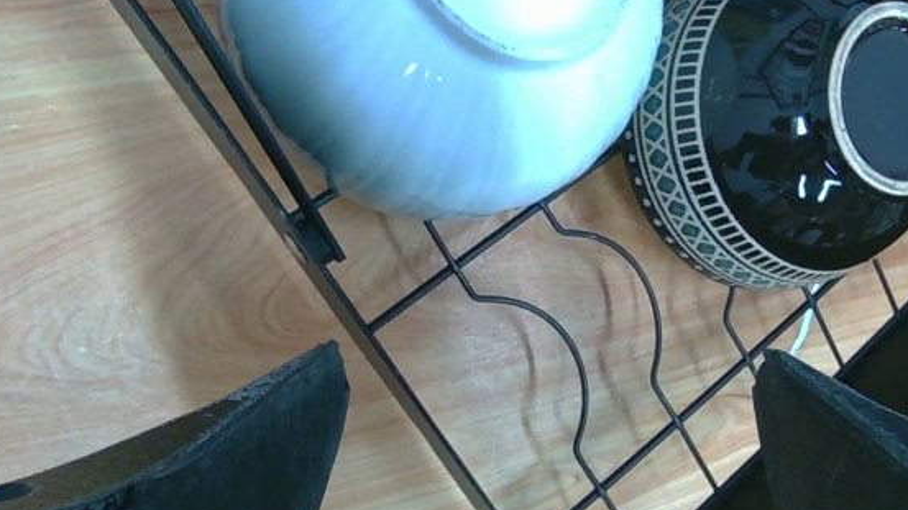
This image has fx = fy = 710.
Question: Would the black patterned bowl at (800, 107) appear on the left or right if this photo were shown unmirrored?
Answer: right

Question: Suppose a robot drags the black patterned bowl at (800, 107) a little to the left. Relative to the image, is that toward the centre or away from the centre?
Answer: toward the centre

